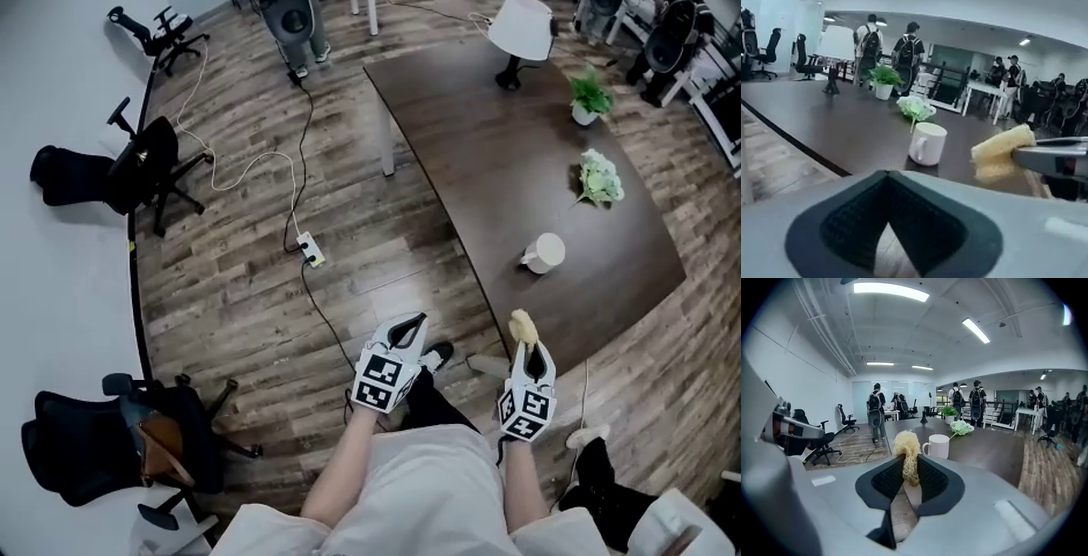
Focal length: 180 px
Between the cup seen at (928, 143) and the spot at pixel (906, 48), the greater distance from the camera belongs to the spot at pixel (906, 48).
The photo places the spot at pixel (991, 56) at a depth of 442 centimeters.
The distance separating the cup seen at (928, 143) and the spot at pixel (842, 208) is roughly 39 centimeters.
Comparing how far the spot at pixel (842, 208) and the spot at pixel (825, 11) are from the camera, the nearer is the spot at pixel (842, 208).
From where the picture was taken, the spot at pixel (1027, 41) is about 399 centimeters away.
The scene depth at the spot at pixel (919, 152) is 46 centimeters.
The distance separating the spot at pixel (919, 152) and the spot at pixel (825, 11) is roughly 566 centimeters.
